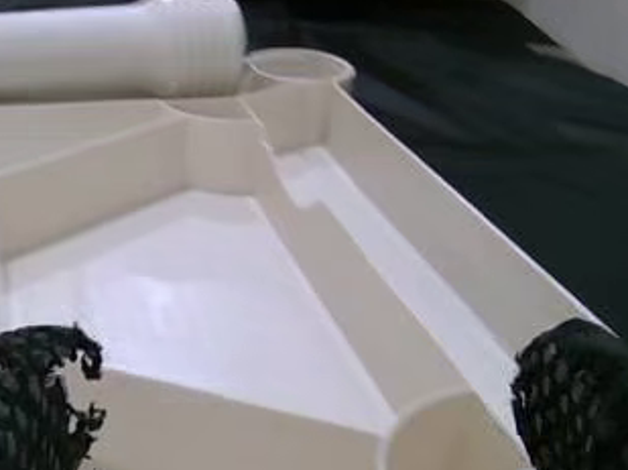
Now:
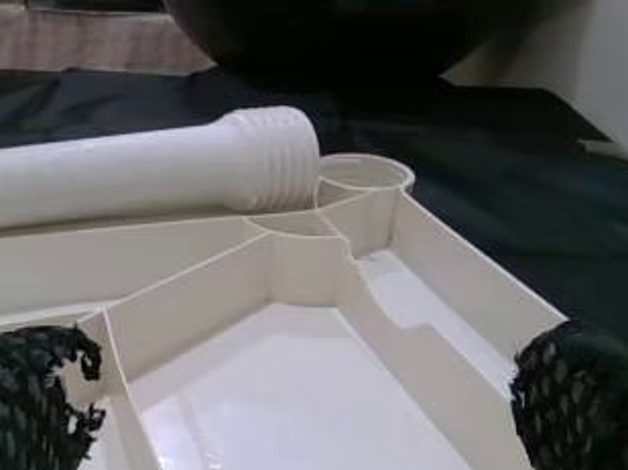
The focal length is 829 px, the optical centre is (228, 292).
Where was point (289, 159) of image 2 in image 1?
[209, 40]
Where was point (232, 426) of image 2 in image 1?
[128, 298]
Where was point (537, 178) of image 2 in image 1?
[480, 79]
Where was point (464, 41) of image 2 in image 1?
out of view
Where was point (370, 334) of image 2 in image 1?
[285, 214]
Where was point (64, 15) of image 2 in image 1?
out of view
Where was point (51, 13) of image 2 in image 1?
out of view
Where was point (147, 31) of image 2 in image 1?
out of view
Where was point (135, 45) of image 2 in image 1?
out of view
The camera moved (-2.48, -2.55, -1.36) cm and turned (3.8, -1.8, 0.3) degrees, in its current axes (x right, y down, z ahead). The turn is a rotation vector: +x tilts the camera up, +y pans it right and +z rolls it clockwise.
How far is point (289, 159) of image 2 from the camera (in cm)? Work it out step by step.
Same point in image 1: (209, 40)
Lens distortion: small
Without the rotation = (209, 40) rotated by (-3.8, 1.8, -0.3) degrees = (234, 99)
Disparity in y = 99 - 159 = -60 px
Pixels from centre = 99 - 292 = -193 px
Depth = (focal length · move down - pixels from centre · move ahead) / disparity = (829 · (-2.55) - (-193) · (-1.36)) / (-60) = (-2113.95 - 262.48) / (-60) = -2376.43 / (-60) = 39.6 cm
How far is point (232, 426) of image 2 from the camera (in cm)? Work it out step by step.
Same point in image 1: (128, 298)
Lens distortion: small
Without the rotation = (128, 298) rotated by (-3.8, 1.8, -0.3) degrees = (154, 353)
Disparity in x = 154 - 232 = -78 px
Pixels from centre = 154 - 228 = -74 px
Depth = (focal length · move right - pixels from centre · move ahead) / disparity = (829 · (-2.48) - (-74) · (-1.36)) / (-78) = (-2055.92 - 100.64) / (-78) = -2156.56 / (-78) = 27.6 cm
